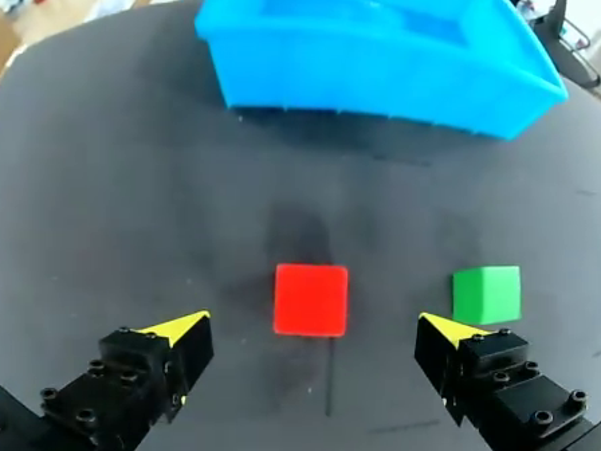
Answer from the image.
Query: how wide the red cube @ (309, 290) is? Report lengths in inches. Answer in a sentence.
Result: The width of the red cube @ (309, 290) is 1.2 inches.
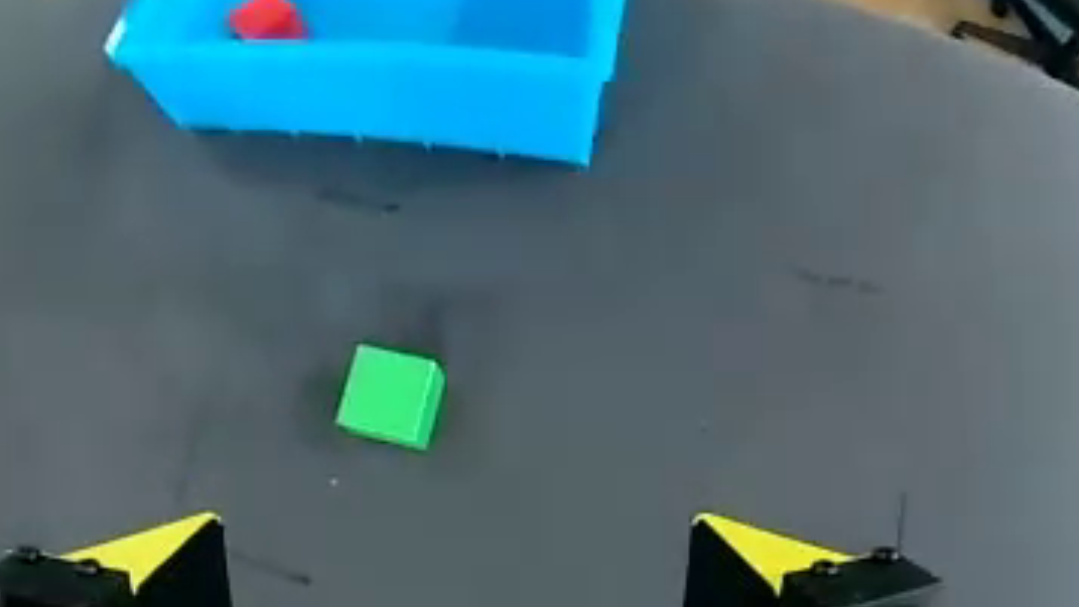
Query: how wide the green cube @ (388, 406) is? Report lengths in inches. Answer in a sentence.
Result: The width of the green cube @ (388, 406) is 1.3 inches.
